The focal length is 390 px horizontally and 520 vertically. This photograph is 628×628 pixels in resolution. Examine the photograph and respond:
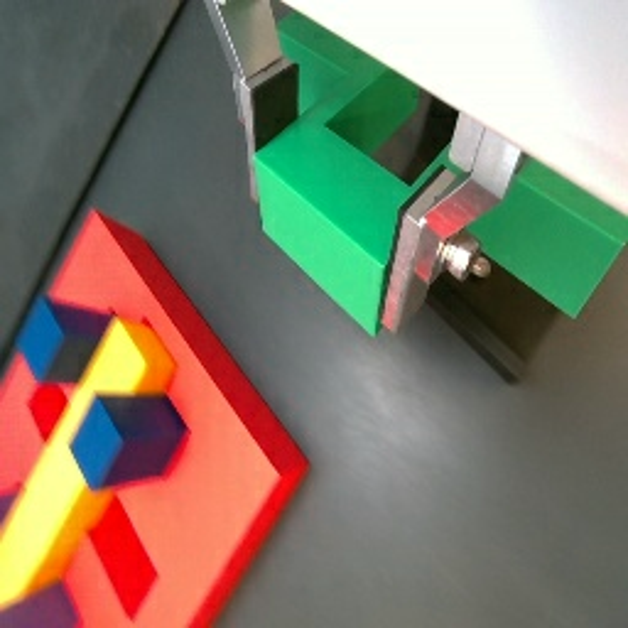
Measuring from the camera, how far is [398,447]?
0.849ft

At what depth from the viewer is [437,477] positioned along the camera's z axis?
0.812 feet

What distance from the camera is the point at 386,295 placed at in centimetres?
13.7

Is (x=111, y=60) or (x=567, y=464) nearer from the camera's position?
(x=567, y=464)

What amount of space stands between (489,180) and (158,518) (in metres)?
0.254

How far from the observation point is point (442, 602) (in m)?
0.238

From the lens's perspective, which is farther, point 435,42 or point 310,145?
point 310,145

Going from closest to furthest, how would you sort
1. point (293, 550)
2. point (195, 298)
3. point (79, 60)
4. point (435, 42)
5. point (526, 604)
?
point (435, 42) → point (526, 604) → point (293, 550) → point (195, 298) → point (79, 60)

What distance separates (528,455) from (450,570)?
7.2 centimetres

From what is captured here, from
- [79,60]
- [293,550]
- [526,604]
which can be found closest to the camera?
[526,604]

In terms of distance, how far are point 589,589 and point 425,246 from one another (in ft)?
0.666

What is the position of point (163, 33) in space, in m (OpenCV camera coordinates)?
(-0.143, -0.212, 0.379)

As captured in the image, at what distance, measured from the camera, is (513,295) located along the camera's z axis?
0.781 ft

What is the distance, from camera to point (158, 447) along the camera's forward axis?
239 millimetres

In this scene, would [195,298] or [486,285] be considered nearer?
[486,285]

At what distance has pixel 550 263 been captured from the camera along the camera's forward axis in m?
0.148

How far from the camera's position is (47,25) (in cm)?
35.0

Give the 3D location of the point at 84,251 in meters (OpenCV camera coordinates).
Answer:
(-0.183, -0.041, 0.315)

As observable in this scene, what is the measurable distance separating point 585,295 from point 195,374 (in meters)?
0.219

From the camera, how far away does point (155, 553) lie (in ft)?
0.842

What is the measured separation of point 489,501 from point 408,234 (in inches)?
7.06

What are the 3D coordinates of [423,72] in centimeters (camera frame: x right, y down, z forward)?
(2.2, -3.5, 7.3)

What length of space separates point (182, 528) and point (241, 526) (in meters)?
0.045
